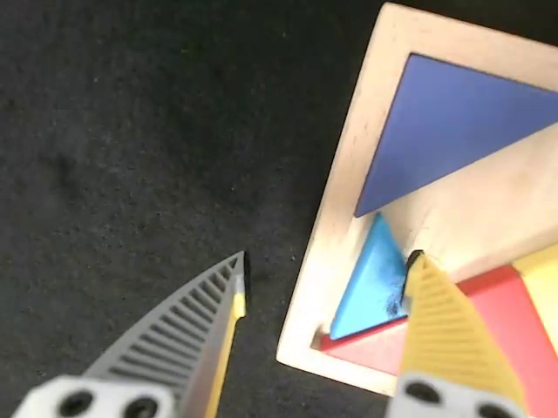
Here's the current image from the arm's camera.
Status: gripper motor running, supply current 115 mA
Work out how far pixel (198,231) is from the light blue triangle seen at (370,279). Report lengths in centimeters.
About 6.0 centimeters.

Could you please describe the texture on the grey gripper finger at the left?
It has a row of parallel ridges running across it.

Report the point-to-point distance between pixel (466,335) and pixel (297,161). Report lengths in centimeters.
About 6.5 centimeters.

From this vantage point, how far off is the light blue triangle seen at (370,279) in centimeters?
About 12.9 centimeters.

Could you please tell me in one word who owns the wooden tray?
Unknown

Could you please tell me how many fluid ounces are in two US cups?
There are 16 US fluid ounces in two US cups.

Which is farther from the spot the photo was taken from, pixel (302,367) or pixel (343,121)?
Pixel (302,367).

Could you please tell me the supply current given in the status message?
The supply current is 115 mA.

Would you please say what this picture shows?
A gripper with two pointed fingers is held over a wooden tray of colourful flat puzzle pieces on a dark surface.

